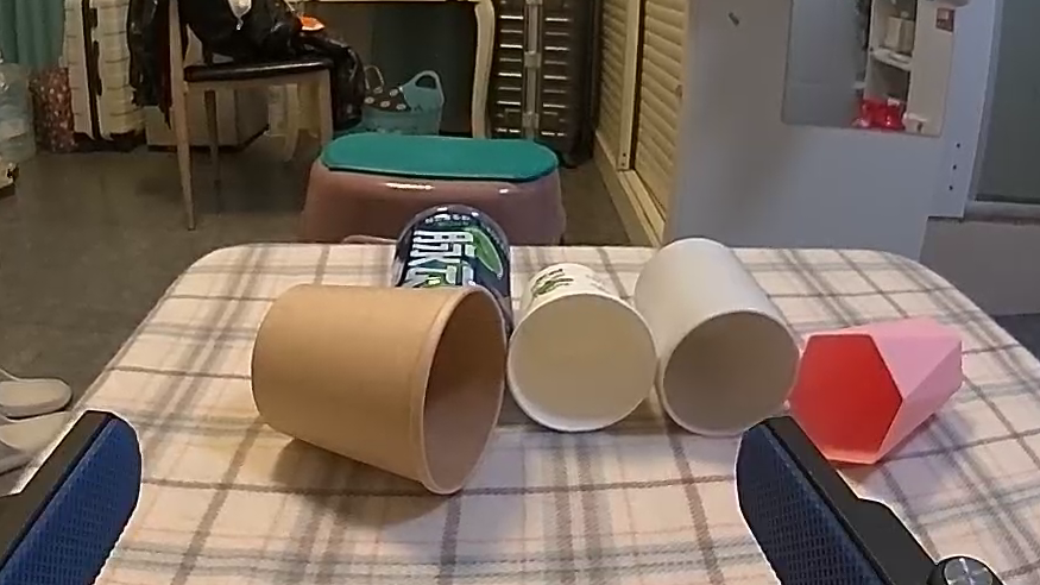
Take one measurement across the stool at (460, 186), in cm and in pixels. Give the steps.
True span: about 32.0 cm
Opposite edges: (307, 184), (561, 188)
Apparent span = sqrt((561 - 307)^2 + (188 - 184)^2) = 254 px
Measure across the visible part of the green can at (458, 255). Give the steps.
True span: about 6.6 cm
Opposite edges: (401, 235), (512, 274)
Apparent span = sqrt((512 - 401)^2 + (274 - 235)^2) = 118 px
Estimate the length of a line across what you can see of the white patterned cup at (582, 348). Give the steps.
True span: about 6.8 cm
Opposite edges: (509, 341), (652, 356)
Apparent span = sqrt((652 - 509)^2 + (356 - 341)^2) = 144 px
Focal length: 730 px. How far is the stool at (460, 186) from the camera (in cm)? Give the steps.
Distance = focal length * true span / apparent span = 730 * 32.0 / 254 = 92.0 cm
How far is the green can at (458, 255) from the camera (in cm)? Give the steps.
Distance = focal length * true span / apparent span = 730 * 6.6 / 118 = 40.8 cm
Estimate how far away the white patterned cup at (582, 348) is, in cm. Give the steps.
Distance = focal length * true span / apparent span = 730 * 6.8 / 144 = 34.5 cm
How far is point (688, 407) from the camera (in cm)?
32.8
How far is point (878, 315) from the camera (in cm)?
43.3
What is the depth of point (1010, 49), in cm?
122.9
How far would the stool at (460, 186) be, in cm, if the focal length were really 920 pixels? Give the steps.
Distance = focal length * true span / apparent span = 920 * 32.0 / 254 = 115.9 cm
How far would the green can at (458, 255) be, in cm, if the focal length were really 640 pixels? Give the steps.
Distance = focal length * true span / apparent span = 640 * 6.6 / 118 = 35.8 cm
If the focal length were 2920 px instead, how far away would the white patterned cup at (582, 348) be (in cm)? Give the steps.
Distance = focal length * true span / apparent span = 2920 * 6.8 / 144 = 137.9 cm
